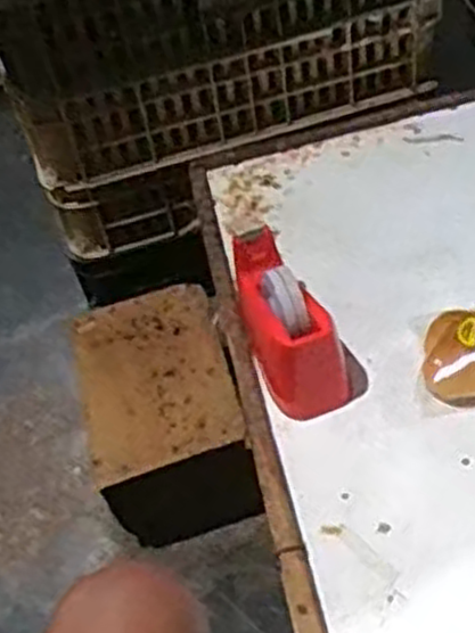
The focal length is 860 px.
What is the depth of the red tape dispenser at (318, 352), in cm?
90.2
